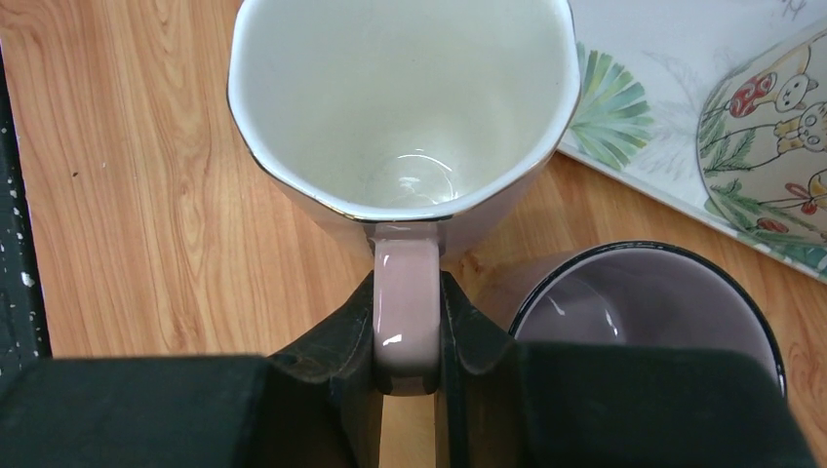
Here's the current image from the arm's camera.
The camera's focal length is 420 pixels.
Would moving right or moving left take the gripper away from the leaf-print tray at pixel (661, 46)?
Left
Would you say the mug at pixel (630, 292) or the handle at pixel (406, 268) is farther from the gripper's fingertips?
The mug
Look at the handle at pixel (406, 268). Is the leaf-print tray at pixel (661, 46) farther from the camera than that, or closer?
Farther
Using the mug at pixel (630, 292) as the origin, is the leaf-print tray at pixel (661, 46) up or down along the image's vertical axis?
Up
